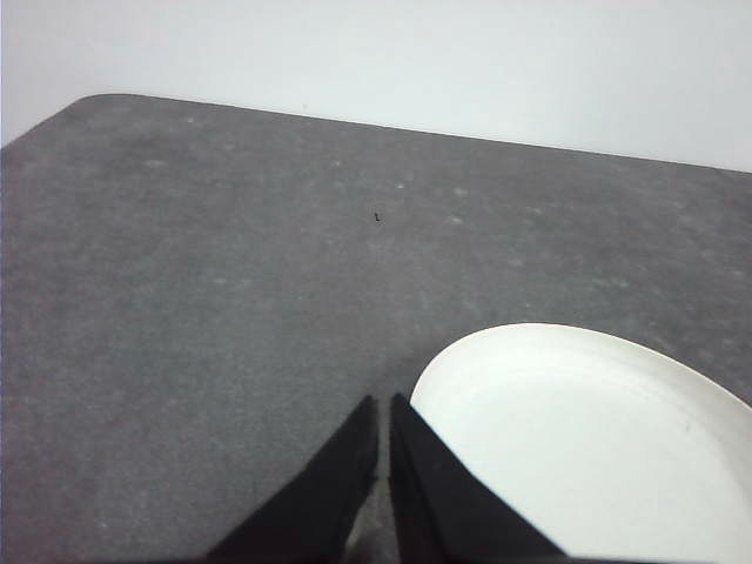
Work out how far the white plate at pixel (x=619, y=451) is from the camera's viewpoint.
28.5 cm

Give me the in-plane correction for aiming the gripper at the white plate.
12.4 cm to the right, then 11.3 cm down

